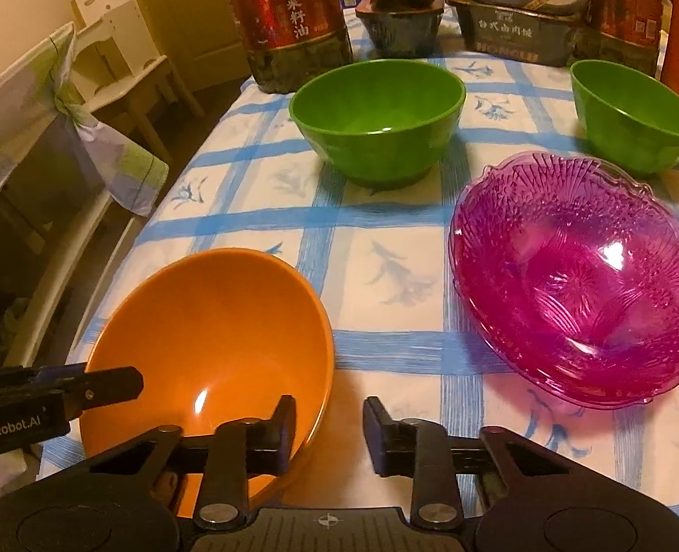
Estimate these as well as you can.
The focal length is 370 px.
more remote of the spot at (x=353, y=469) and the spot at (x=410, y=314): The spot at (x=410, y=314)
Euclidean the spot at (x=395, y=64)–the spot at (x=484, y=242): 8.4 inches
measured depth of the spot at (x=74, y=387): 5.5 inches
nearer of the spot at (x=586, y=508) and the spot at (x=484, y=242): The spot at (x=586, y=508)
